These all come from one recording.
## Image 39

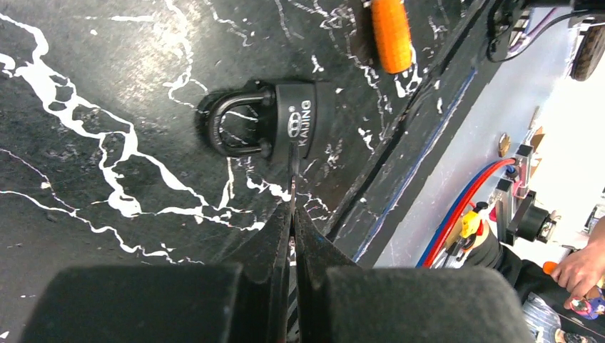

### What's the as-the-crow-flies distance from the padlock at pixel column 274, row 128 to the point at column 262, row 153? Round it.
2 cm

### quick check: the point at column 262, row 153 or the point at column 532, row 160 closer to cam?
the point at column 262, row 153

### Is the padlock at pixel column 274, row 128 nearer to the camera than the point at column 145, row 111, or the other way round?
the point at column 145, row 111

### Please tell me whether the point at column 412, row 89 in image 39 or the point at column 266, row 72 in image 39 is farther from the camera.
the point at column 412, row 89 in image 39

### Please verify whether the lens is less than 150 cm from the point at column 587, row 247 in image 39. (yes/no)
yes

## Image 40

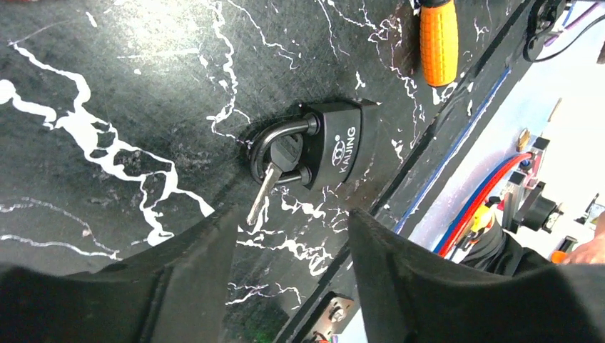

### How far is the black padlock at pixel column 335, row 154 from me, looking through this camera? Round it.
19 cm

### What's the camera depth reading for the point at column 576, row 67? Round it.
67 cm

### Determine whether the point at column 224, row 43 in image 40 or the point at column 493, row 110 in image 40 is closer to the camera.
the point at column 224, row 43 in image 40

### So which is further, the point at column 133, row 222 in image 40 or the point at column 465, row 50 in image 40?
the point at column 465, row 50 in image 40

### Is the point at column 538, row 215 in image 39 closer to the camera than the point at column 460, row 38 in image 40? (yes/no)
no

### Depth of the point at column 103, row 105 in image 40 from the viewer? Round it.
12 cm

